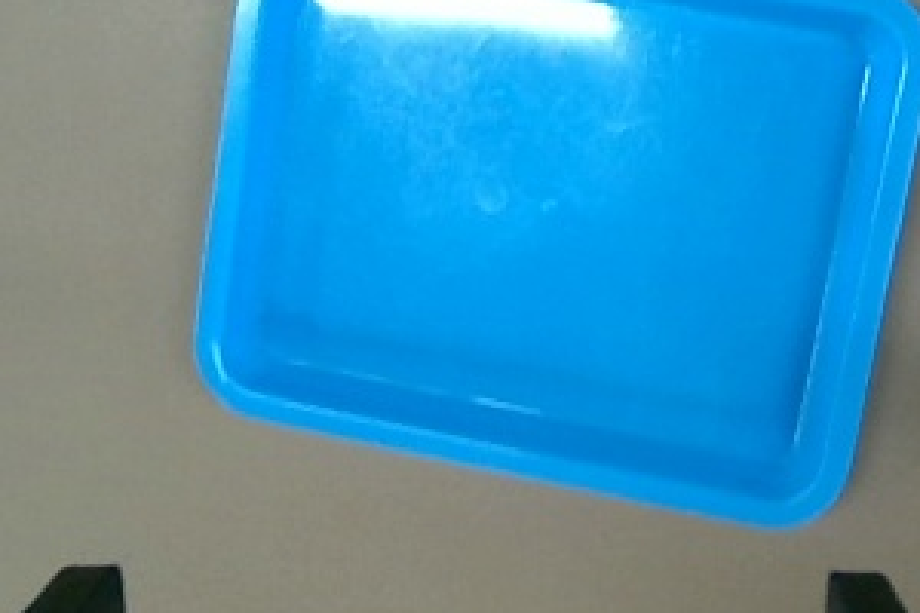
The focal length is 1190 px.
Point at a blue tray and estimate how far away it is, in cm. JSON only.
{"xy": [562, 194], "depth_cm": 60.0}
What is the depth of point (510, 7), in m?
0.592
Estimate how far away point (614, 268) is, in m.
0.600
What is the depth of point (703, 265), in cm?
59.4
